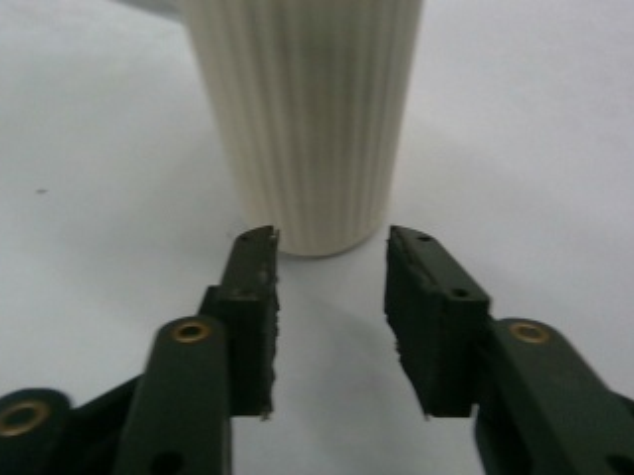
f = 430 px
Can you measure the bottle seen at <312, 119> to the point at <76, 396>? That's roughly 10.9 centimetres.
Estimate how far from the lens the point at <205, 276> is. About 14.7 centimetres.
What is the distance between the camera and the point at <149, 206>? It's roughly 16.2 centimetres from the lens.
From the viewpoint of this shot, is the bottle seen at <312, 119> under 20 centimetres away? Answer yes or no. yes
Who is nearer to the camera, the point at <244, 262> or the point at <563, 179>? That would be the point at <244, 262>.
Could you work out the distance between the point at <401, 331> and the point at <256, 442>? They're about 5.9 centimetres apart.
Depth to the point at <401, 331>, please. Maybe 9.3 centimetres.
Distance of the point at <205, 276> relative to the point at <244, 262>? approx 6.7 centimetres
